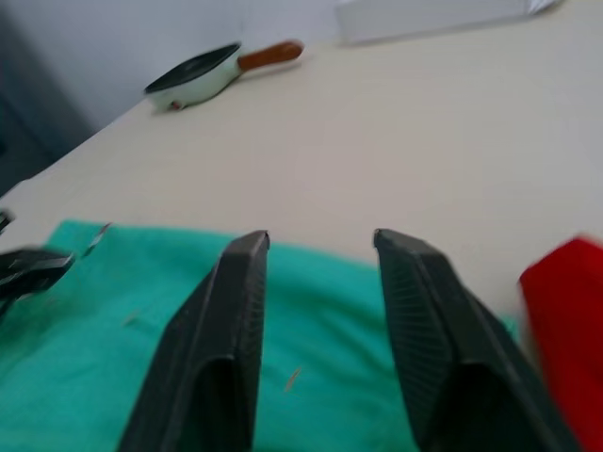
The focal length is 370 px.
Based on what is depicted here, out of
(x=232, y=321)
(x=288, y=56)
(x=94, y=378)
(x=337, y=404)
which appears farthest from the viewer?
(x=288, y=56)

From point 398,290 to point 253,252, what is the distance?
0.032 metres

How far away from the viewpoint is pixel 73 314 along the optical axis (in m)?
0.262

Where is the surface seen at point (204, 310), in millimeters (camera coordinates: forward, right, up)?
(66, -17, -16)

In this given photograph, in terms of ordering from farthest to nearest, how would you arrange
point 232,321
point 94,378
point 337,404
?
point 94,378 > point 337,404 > point 232,321

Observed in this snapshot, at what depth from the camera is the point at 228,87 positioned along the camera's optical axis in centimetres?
65.2

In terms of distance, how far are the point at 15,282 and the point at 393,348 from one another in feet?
0.838

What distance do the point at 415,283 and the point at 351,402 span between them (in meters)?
0.096

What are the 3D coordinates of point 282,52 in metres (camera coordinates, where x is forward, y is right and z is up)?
(0.544, -0.030, 0.253)

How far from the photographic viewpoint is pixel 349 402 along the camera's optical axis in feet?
0.480

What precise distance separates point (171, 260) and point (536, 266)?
0.223 meters

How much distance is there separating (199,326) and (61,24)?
41.85 inches

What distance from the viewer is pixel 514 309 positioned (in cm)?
15.9

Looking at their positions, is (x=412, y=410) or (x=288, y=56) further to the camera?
(x=288, y=56)

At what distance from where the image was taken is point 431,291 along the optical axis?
6.7 cm

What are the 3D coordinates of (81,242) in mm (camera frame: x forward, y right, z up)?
(334, -201, -18)

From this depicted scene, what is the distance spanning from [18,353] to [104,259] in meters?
0.084

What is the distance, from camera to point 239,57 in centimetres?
58.7

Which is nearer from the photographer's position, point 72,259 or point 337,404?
point 337,404

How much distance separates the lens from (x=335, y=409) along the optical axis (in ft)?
0.477

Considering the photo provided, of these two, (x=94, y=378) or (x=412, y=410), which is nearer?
(x=412, y=410)

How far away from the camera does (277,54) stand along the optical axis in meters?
0.548

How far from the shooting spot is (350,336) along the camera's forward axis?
166 millimetres
